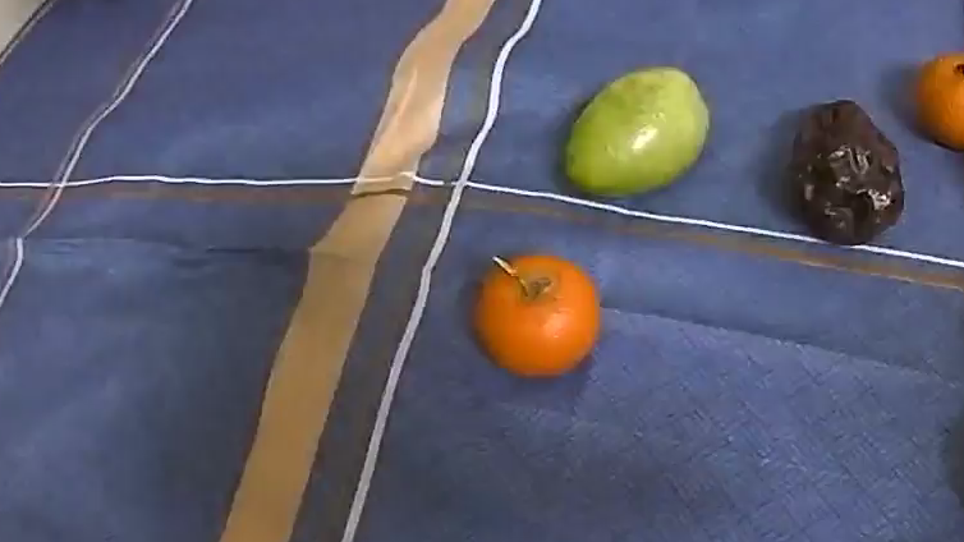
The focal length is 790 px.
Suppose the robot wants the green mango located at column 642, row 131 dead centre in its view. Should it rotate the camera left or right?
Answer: right
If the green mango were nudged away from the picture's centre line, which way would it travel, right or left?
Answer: right
